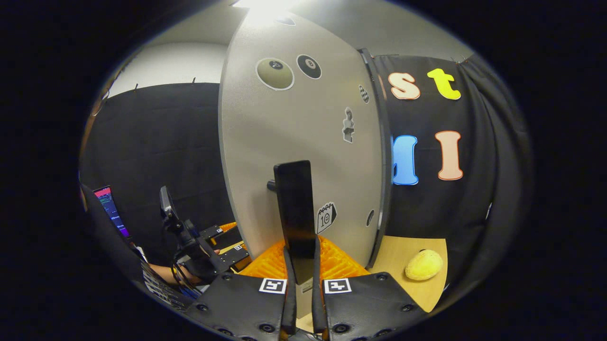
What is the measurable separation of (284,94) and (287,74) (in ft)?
0.110

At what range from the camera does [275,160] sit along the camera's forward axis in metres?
0.132

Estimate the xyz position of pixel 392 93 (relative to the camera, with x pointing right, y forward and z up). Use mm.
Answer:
(534, 693, 557)

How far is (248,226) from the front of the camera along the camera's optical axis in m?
0.110

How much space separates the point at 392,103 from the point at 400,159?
0.386 metres

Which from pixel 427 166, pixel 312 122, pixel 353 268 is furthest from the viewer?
pixel 427 166

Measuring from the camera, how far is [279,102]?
131 millimetres

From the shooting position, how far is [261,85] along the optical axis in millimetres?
116

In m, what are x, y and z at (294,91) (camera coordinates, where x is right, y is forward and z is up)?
(-0.011, 0.142, 0.101)

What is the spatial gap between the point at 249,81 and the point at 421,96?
0.991m

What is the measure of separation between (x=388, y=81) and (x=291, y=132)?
3.233ft

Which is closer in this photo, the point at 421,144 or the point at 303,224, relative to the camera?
the point at 303,224

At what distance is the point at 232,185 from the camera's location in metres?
0.104

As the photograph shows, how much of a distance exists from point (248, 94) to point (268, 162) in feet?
0.237

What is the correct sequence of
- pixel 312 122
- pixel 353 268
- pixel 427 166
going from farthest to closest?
pixel 427 166 → pixel 312 122 → pixel 353 268

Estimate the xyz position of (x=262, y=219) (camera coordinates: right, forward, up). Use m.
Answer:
(-0.036, 0.121, -0.044)

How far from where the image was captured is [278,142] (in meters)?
0.134

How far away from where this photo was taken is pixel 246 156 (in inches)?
4.49

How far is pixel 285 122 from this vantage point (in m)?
0.138

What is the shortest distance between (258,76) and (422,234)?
1.138 metres

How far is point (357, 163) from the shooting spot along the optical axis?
22.4cm

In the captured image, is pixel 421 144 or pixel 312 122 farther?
pixel 421 144
